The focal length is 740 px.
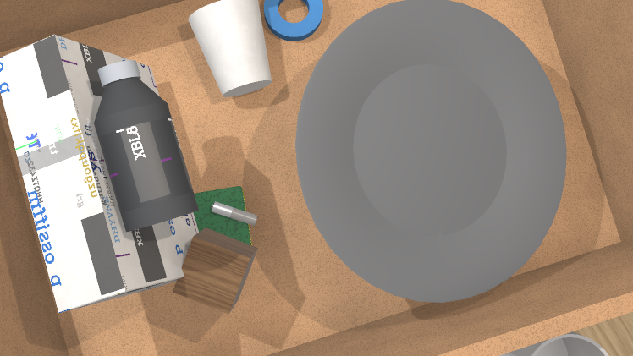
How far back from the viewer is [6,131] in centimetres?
74.5

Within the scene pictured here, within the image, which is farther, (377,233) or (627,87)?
(627,87)

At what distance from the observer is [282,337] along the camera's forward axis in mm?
751

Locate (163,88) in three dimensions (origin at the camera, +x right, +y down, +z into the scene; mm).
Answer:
(-156, -92, 757)

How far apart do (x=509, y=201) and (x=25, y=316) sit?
0.44m

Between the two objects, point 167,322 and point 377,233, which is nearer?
point 377,233

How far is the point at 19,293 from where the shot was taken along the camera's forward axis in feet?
2.14

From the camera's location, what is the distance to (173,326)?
29.33 inches

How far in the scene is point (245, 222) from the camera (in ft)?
2.35

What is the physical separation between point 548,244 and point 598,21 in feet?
0.76

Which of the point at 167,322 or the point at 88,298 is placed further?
the point at 167,322

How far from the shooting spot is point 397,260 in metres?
0.62

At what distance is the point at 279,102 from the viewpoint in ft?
2.50

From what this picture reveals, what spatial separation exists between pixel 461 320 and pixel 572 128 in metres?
0.27

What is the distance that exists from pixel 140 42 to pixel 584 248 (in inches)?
19.95

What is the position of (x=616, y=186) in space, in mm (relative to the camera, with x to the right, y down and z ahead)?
(302, 8, 748)

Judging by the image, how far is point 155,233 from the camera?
2.023ft
